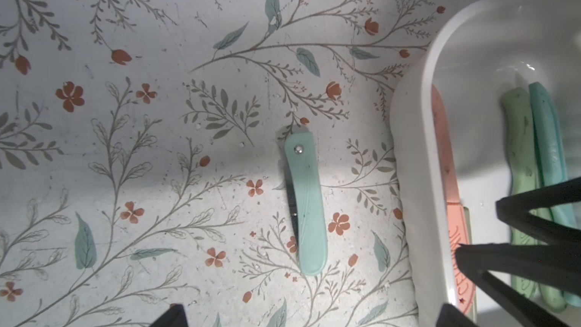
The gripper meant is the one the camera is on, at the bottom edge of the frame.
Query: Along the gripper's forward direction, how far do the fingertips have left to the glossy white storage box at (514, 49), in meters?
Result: I'd say 0.154 m.
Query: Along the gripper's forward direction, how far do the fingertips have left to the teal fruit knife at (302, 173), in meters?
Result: I'd say 0.097 m.
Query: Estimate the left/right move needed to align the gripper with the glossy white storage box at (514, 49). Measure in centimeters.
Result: About 15.8 cm right, I think.
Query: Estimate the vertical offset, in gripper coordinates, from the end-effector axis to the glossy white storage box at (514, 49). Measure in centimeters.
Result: Shift 7.8 cm up.
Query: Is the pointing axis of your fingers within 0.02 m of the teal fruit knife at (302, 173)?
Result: yes
